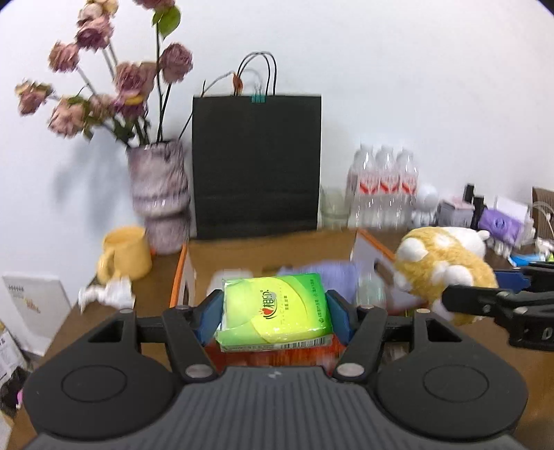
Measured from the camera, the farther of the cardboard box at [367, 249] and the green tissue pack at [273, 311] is the cardboard box.
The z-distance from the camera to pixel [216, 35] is 458mm.
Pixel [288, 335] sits 126mm from the camera.
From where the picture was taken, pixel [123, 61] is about 444mm away.
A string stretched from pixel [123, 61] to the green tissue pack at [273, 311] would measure 663mm.
